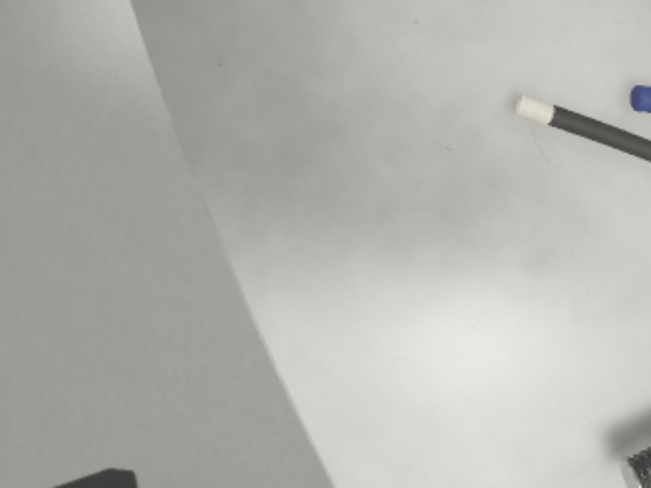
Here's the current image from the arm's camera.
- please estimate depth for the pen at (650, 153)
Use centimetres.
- Estimated at 17.6 cm.
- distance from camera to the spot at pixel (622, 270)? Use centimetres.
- About 18.7 cm from the camera.
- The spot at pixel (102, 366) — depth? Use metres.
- The spot at pixel (102, 366) sits about 0.924 m away.
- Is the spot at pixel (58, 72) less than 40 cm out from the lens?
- no
